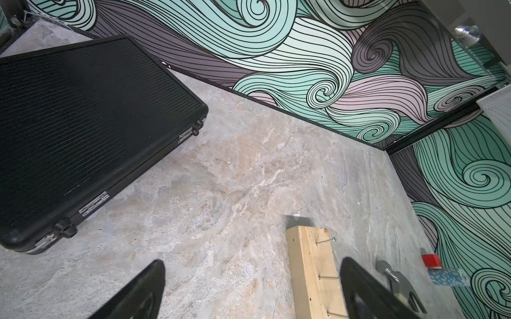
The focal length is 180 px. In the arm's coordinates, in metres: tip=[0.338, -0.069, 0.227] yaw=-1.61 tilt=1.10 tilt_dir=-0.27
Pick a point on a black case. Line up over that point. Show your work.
Black case: at (98, 111)
Spot straight below the gripper: (188, 279)
Error right in the picture ~ -0.174 m
Error up in the picture ~ 0.192 m
Picture right, in the arm's axes = (cos(yaw), sin(yaw)) = (cos(-1.61), sin(-1.61)) = (-0.039, -0.999)
Picture up, in the arm's axes = (-sin(yaw), cos(yaw)) = (0.999, -0.039)
Move = error right * picture right + error up * picture up = -0.174 * (-0.039, -0.999) + 0.192 * (0.999, -0.039) = (0.199, 0.166) m
Goal = tip + move = (0.338, -0.069) + (0.199, 0.166) = (0.537, 0.097) m
Length of the move = sqrt(0.199**2 + 0.166**2) = 0.259 m
Already lined up (within 0.02 m)? 0.259 >= 0.02, so no
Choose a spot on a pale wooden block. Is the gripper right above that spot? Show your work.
Pale wooden block: at (318, 294)
Spot straight below the gripper: (188, 279)
Error right in the picture ~ 0.213 m
Error up in the picture ~ -0.018 m
Picture right, in the arm's axes = (cos(yaw), sin(yaw)) = (cos(-1.61), sin(-1.61)) = (-0.039, -0.999)
Picture up, in the arm's axes = (-sin(yaw), cos(yaw)) = (0.999, -0.039)
Move = error right * picture right + error up * picture up = 0.213 * (-0.039, -0.999) + (-0.018) * (0.999, -0.039) = (-0.026, -0.212) m
Goal = tip + move = (0.338, -0.069) + (-0.026, -0.212) = (0.312, -0.281) m
Length of the move = sqrt((-0.026)**2 + (-0.212)**2) = 0.214 m
Lined up (within 0.02 m)? 0.214 >= 0.02, so no
